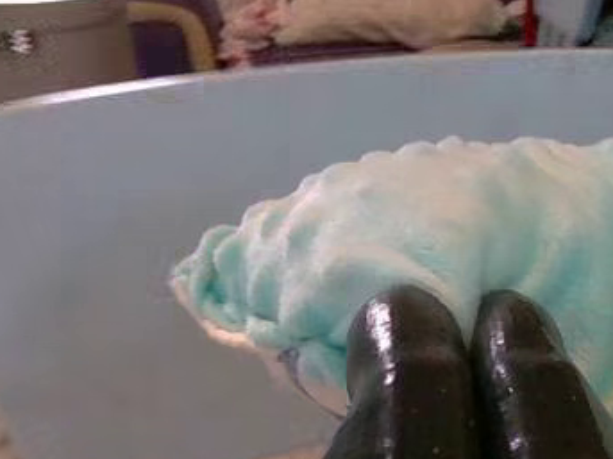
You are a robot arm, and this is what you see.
Operator: Going by depth from the camera, is pixel 45,436 the nearer one relative to pixel 520,270?
Robot: No.
Operator: At what distance from the camera does pixel 433,275 appear? Report lengths in meters.
Robot: 0.10
Operator: So how far away from us is pixel 420,168 in this picture? Report lengths in meters.
Robot: 0.13
Operator: From the camera, how far is pixel 461,290? Report lengths in meters.
Robot: 0.10
Operator: What's the depth to pixel 604,333? Report lengths in meters.
Robot: 0.11
Operator: Tell me the distance between pixel 604,333 and pixel 461,290. Report lengths in meters.
Robot: 0.03
